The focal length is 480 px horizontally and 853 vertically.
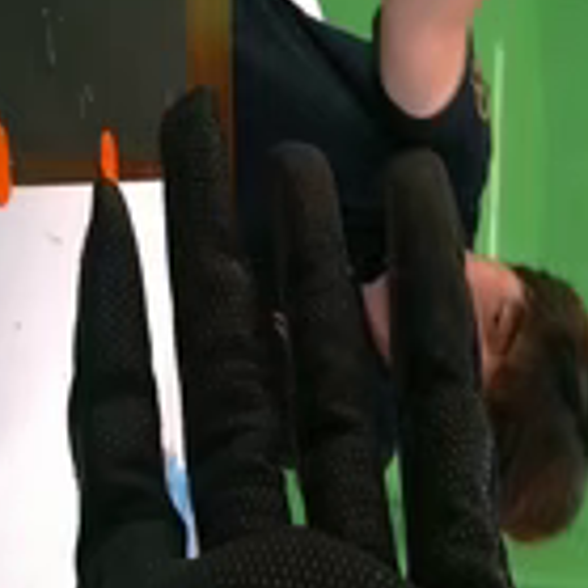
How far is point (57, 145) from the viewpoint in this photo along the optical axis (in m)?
0.215

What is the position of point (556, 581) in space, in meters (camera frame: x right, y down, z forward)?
(0.807, 0.498, 1.434)

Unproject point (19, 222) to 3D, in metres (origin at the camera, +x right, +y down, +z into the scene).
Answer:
(-0.110, -0.016, 0.192)

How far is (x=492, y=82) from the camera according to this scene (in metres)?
1.311

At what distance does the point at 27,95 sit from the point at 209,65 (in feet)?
0.818

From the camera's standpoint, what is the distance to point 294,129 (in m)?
0.620

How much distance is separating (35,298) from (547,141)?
1377mm

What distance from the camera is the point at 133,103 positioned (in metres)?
0.286

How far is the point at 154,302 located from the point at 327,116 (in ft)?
1.181

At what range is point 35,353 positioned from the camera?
0.202m

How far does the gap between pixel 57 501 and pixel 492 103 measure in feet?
4.347

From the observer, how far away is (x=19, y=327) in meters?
0.192

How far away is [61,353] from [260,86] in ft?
1.434

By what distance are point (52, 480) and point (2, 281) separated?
58 mm

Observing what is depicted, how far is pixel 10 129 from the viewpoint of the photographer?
18.7 cm

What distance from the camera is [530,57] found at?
1.294 m

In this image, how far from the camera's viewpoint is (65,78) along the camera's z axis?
22.1 centimetres

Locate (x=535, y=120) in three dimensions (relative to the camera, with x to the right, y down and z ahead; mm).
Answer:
(660, -266, 1299)
